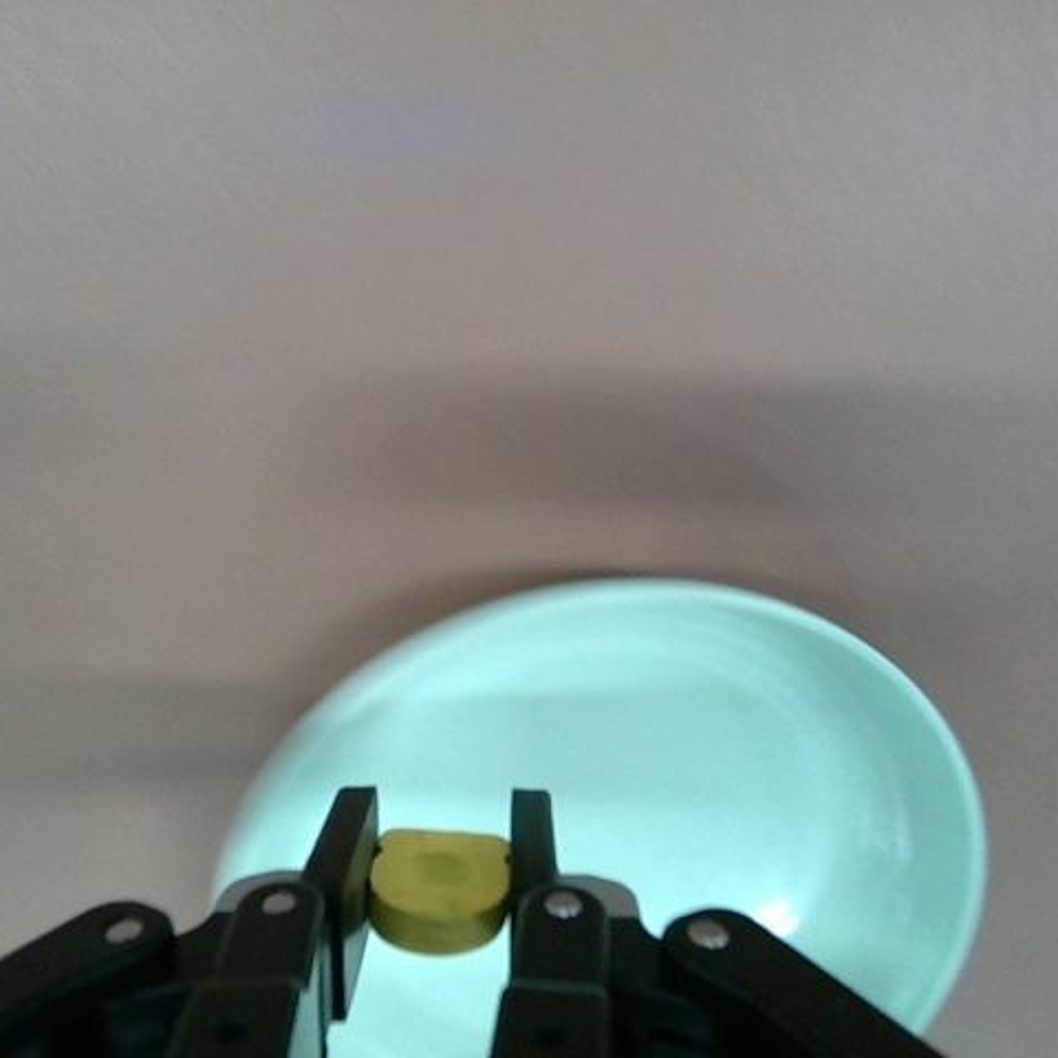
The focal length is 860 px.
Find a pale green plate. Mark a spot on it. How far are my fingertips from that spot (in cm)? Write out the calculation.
Where the fingertips would meet: at (447, 843), depth ≈ 16.4 cm
Pale green plate: at (735, 759), depth ≈ 22.7 cm
Forward = object depth − fingertip depth = 22.7 − 16.4 = 6.3 cm
Right of the fingertips ≈ 7.3 cm
Down from the fingertips ≈ 0.1 cm
Distance = √(forward² + right² + down²) = √(6.3² + 7.3² + 0.1²) = 9.6 cm
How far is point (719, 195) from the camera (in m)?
0.188
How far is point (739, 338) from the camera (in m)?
0.198
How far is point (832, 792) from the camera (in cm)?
23.2
